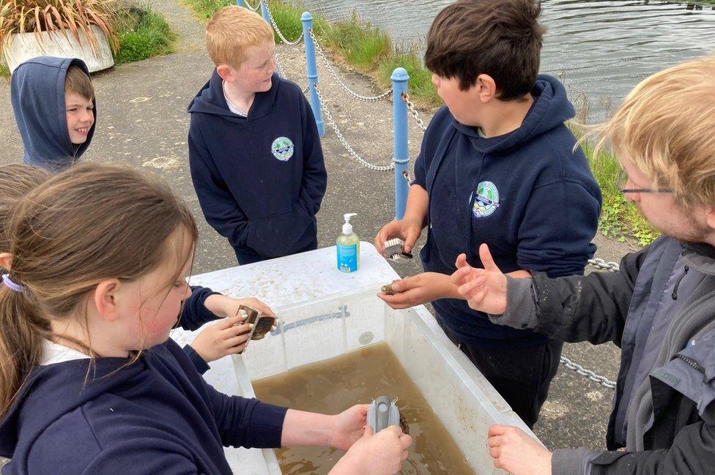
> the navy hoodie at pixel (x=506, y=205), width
I'd say 0.42 m.
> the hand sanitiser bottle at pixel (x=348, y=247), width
I'd say 0.06 m.
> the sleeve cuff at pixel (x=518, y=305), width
I'd say 0.10 m.
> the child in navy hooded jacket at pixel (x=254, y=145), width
I'd say 0.40 m.
